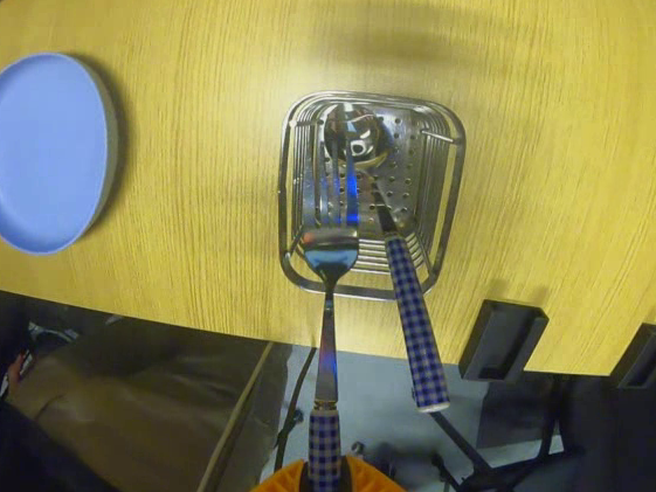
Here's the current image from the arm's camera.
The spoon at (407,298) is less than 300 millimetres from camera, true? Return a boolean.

true

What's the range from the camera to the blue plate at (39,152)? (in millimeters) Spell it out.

two hundred sixty-nine millimetres

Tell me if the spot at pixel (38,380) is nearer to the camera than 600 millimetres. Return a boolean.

true

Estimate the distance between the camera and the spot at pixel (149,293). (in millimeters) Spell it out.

three hundred fifteen millimetres

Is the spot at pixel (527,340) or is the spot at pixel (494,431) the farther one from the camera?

the spot at pixel (494,431)

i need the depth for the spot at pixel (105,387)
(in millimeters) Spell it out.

three hundred twenty-six millimetres

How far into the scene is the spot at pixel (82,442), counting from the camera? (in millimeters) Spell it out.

two hundred thirty-four millimetres

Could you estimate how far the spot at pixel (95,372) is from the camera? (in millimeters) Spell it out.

three hundred forty-nine millimetres

